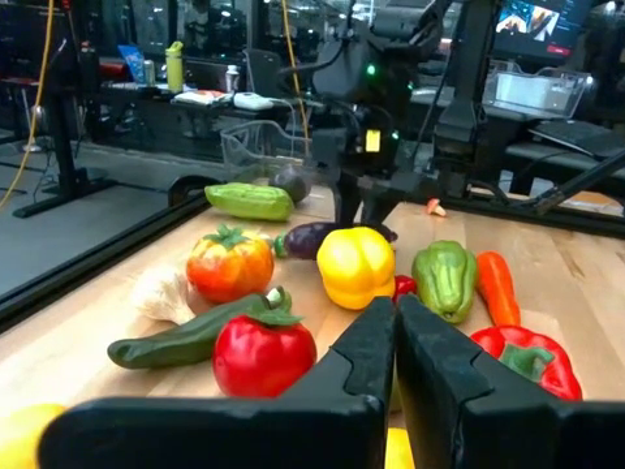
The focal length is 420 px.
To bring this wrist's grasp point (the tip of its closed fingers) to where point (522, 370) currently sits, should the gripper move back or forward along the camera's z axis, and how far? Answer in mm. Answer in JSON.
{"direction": "forward", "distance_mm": 137}

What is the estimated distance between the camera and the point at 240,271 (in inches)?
15.80

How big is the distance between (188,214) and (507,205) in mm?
536

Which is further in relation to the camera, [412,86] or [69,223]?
[69,223]

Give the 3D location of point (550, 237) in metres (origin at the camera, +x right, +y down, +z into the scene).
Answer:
(0.384, 0.005, 0.642)

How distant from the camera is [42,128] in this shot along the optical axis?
3.388m

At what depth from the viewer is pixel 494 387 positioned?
57 millimetres

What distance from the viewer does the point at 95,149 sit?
12.526 ft

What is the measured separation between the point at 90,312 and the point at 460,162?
58.5cm

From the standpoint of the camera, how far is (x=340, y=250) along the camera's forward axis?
1.355 feet

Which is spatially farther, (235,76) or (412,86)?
(235,76)

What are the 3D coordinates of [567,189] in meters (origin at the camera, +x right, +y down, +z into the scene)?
(0.427, -0.076, 0.665)

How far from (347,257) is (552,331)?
0.227 meters

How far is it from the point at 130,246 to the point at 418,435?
1.611 feet

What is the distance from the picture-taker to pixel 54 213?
276.3 cm

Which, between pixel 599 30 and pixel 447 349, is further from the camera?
pixel 599 30

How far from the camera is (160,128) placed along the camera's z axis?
147.47 inches

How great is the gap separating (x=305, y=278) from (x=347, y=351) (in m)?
0.414

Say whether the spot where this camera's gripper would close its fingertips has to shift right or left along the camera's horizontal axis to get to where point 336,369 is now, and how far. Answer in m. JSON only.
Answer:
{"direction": "left", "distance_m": 0.018}

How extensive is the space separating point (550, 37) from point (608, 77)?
9.071 feet

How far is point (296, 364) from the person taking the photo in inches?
11.40

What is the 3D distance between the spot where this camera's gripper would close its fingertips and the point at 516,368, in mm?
184

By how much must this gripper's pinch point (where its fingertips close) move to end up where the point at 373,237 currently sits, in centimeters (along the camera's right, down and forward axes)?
(4.0, -1.7, 31.4)

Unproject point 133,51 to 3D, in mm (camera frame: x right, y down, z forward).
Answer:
(-962, -991, 2394)

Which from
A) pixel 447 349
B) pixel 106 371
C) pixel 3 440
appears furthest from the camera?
pixel 106 371

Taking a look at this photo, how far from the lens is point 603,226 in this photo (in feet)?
2.212

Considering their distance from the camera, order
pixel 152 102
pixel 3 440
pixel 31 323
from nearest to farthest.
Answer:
pixel 3 440 < pixel 31 323 < pixel 152 102
